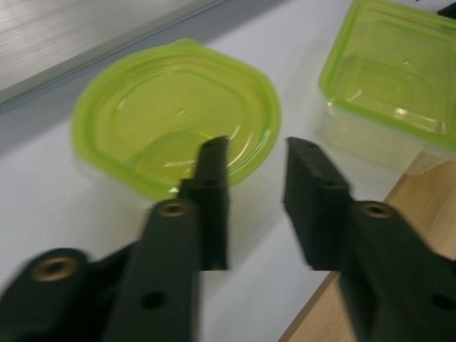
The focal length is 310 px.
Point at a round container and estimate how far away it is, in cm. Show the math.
Location: (177, 117)
Endpoints: (101, 72), (257, 167)
Apparent span = √((257 − 101)² + (167 − 72)²) = 183 px
Actual span ≈ 10.4 cm
Depth = focal length × actual span / apparent span = 310 × 10.4 / 183 = 17.6 cm
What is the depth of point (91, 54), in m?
0.255
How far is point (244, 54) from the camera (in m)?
0.290
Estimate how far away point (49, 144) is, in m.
0.216
